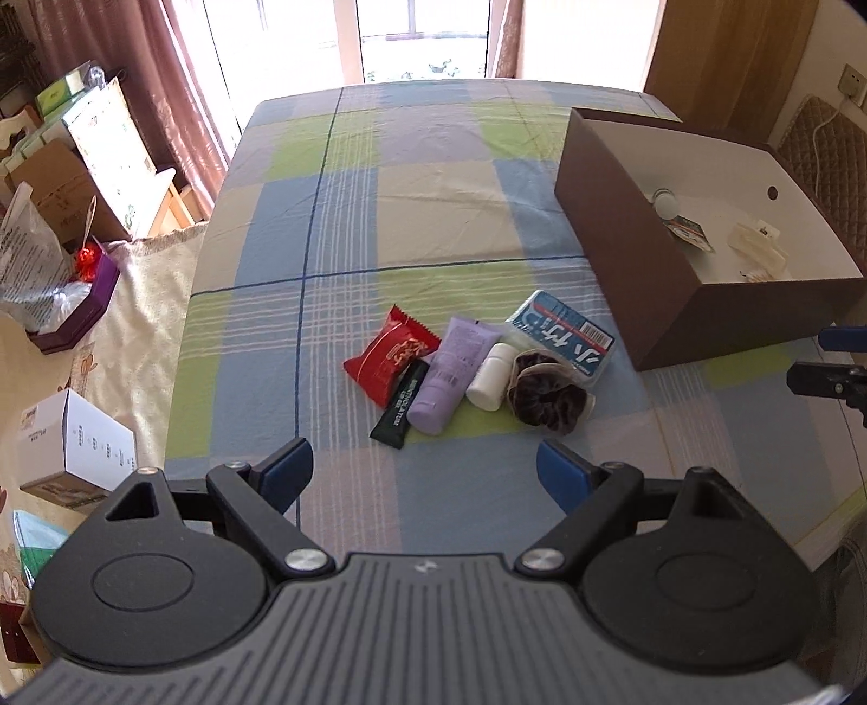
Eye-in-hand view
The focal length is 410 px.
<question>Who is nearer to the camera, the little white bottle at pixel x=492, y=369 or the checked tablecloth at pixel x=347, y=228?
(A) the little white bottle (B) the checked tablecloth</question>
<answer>A</answer>
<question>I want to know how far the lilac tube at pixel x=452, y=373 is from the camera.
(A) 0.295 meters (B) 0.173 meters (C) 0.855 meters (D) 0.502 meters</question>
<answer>A</answer>
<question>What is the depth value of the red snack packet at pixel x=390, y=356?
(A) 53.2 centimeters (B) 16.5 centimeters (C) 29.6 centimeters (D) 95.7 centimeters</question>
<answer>C</answer>
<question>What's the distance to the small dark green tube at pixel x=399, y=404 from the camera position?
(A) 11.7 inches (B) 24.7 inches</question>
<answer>A</answer>
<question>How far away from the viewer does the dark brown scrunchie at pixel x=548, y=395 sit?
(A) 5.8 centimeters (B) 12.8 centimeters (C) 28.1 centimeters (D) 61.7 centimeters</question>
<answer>C</answer>
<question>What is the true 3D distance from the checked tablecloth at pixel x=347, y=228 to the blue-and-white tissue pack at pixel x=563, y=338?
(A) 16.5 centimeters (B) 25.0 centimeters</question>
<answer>B</answer>
